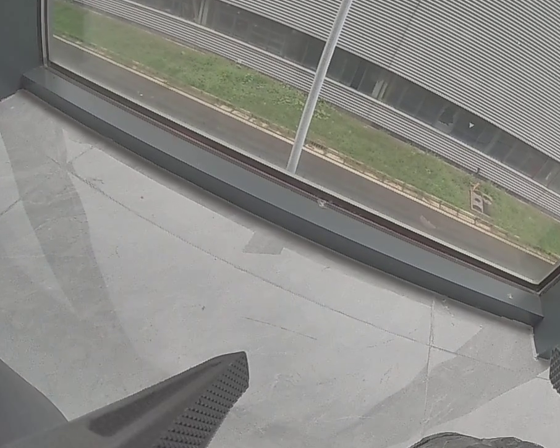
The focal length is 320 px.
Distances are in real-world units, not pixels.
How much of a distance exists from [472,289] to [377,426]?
1.045ft

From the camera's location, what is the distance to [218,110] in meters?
0.641

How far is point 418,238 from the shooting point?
23.77 inches

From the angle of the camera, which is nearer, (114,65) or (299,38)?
(299,38)

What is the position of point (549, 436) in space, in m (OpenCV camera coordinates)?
(0.445, 0.413, 0.387)

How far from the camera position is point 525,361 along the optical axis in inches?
19.22

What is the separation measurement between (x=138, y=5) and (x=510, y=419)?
104.0 centimetres

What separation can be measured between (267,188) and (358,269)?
23.1 centimetres

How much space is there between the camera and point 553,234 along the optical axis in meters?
0.484

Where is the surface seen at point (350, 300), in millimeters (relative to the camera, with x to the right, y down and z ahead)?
(116, 133, 545)

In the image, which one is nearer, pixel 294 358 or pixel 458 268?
pixel 294 358

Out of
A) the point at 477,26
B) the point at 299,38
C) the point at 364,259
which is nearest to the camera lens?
the point at 477,26

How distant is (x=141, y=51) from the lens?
634 mm

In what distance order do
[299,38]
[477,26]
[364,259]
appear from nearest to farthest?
1. [477,26]
2. [299,38]
3. [364,259]

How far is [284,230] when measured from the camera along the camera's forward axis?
62.1cm

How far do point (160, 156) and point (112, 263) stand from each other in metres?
0.236

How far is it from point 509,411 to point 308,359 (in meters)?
0.368

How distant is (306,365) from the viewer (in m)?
0.461

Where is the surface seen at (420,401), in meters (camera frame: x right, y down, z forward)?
(0.198, 0.283, 0.435)

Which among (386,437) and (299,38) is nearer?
(386,437)

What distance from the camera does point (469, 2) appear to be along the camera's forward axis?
0.341 metres

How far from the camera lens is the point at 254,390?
0.433 m

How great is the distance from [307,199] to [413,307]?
28.6 centimetres
